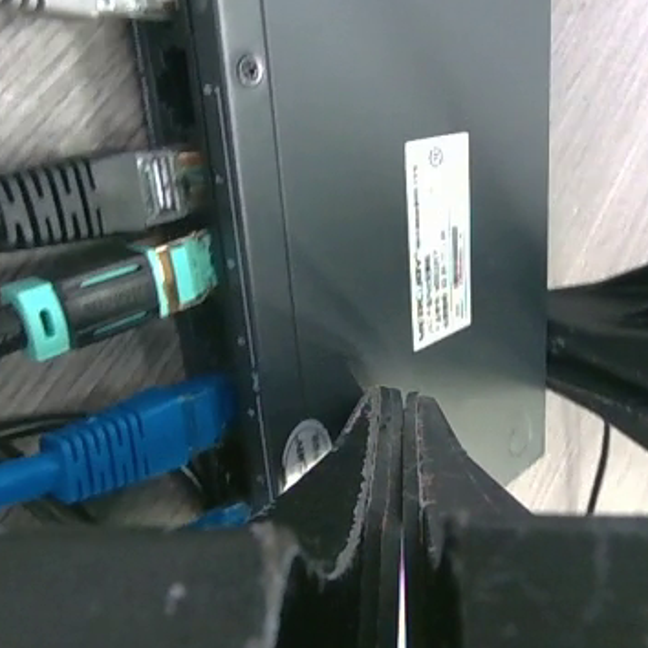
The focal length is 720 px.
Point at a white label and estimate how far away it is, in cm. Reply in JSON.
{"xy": [434, 163], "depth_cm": 15.3}
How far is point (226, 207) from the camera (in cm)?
11.9
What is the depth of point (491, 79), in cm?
16.2
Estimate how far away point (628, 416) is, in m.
0.20
